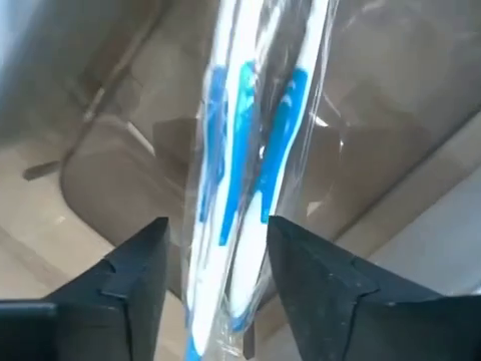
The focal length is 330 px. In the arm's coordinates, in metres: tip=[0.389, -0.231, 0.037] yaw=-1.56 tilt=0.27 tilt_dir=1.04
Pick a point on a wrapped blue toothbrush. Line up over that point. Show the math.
Wrapped blue toothbrush: at (249, 191)
Where the gripper would land: (228, 226)
Offset right in the picture ≈ 0.006 m
Offset up in the picture ≈ 0.009 m
Picture right, in the arm's axes = (cos(yaw), sin(yaw)) = (cos(-1.56), sin(-1.56)) = (0.011, -1.000)
Picture up, in the arm's axes = (-sin(yaw), cos(yaw)) = (1.000, 0.011)
Move = offset right × picture right + offset up × picture up = 0.006 × (0.011, -1.000) + 0.009 × (1.000, 0.011) = (0.009, -0.006) m
New position = tip + move = (0.389, -0.231) + (0.009, -0.006) = (0.398, -0.237) m
Distance to move = √(0.009² + (-0.006)²) = 0.011 m
Lined up before the move (within 0.02 m)? 0.011 < 0.02, so yes
